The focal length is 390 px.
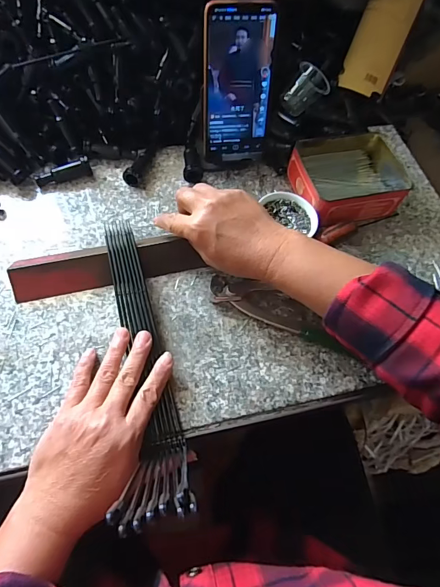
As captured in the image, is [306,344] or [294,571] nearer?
[294,571]

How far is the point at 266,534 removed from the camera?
48.1 centimetres

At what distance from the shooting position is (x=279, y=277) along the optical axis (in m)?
0.35

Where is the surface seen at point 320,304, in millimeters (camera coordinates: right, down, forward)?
(86, 9, 336)

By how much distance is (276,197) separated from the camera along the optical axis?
460 millimetres

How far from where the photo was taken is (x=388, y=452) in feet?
2.97

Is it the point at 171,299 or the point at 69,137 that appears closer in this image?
the point at 171,299

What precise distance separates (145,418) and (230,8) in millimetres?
400

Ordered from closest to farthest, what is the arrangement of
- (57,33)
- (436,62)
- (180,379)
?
(180,379) → (57,33) → (436,62)

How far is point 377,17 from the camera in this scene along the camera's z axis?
0.56 metres

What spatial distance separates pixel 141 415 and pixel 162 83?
403mm

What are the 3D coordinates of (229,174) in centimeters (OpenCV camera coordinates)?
(1.2, -15.7, 50.0)

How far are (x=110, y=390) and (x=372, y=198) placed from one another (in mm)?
361

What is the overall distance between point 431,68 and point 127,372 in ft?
2.37

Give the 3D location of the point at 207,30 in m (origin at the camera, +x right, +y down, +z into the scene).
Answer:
(-0.013, -0.272, 0.384)

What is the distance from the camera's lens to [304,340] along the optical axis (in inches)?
15.96

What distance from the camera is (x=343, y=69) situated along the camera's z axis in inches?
22.91

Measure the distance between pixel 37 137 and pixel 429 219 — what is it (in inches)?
20.05

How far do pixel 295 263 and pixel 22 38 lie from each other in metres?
0.43

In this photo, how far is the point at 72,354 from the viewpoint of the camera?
0.37 m

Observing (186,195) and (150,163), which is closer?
(186,195)

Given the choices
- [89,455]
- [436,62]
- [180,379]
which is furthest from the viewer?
[436,62]

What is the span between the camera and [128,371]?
34.3cm
